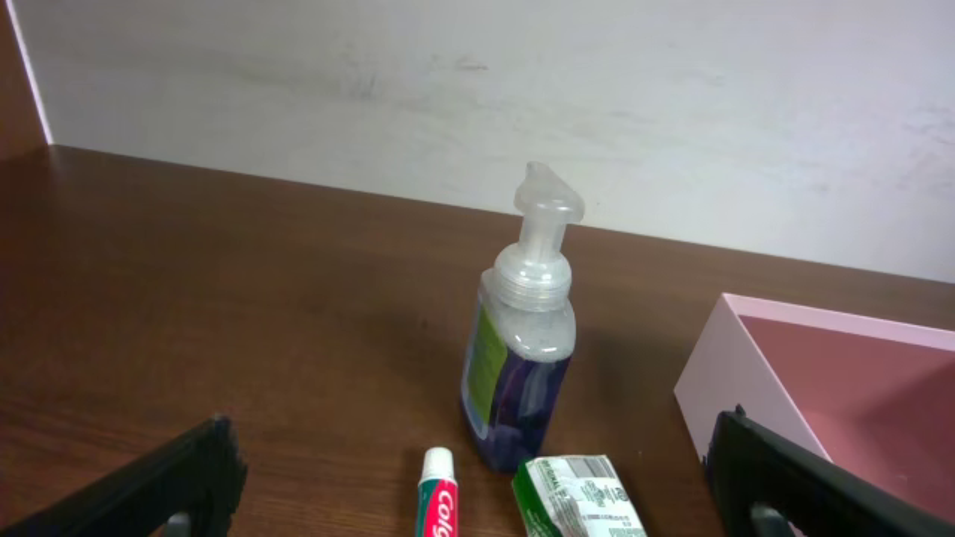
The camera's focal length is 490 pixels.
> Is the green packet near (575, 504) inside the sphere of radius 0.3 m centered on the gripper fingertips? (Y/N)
Y
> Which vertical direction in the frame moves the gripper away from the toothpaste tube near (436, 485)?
Up
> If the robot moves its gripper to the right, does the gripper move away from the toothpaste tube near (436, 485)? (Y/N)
Y
